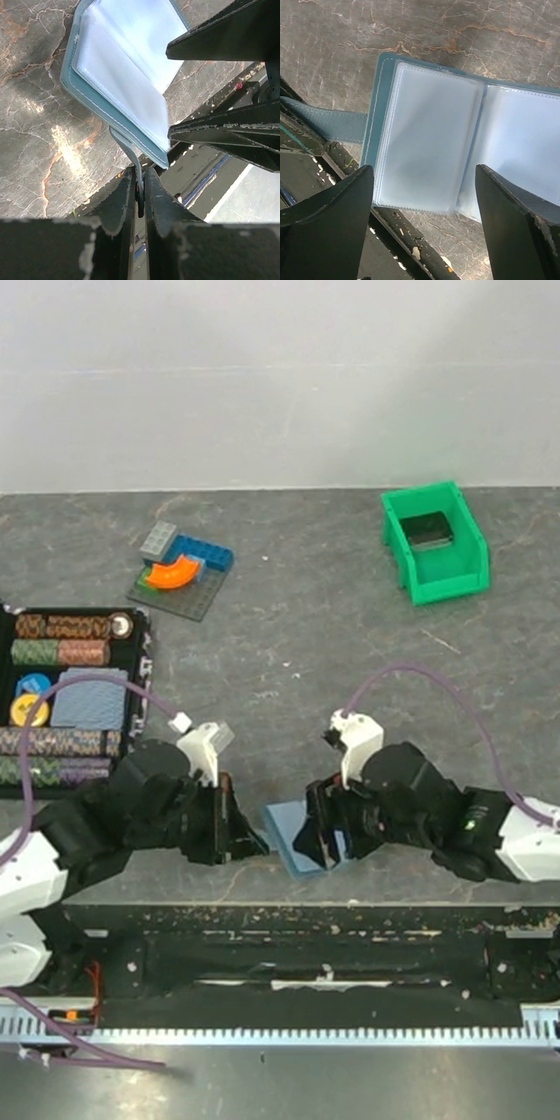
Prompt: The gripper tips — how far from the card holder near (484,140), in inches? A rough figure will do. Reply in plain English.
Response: Estimated at 2 inches.

